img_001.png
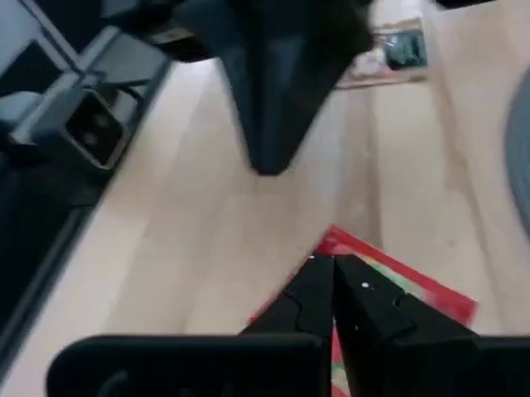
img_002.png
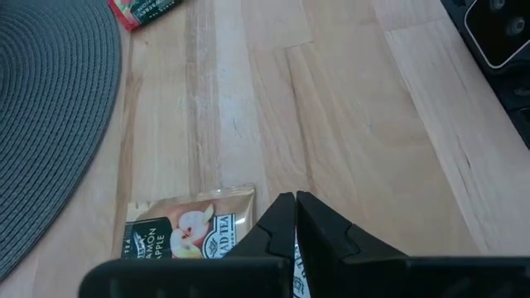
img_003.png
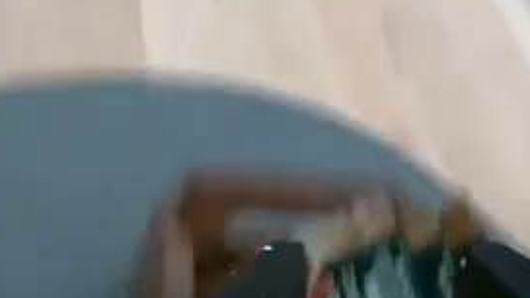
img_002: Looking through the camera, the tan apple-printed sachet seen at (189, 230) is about 0.15 m away.
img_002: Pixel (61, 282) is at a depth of 0.15 m.
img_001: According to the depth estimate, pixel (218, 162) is 0.25 m from the camera.
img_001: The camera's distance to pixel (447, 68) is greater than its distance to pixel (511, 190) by 0.07 m.
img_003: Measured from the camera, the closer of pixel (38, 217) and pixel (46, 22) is pixel (38, 217).
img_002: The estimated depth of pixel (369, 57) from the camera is 0.17 m.
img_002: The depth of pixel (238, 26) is 0.20 m.
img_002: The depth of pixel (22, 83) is 0.21 m.
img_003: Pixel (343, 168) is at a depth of 0.28 m.
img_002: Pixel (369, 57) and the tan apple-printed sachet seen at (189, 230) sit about 0.15 m from each other.
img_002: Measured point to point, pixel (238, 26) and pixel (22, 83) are 0.18 m apart.
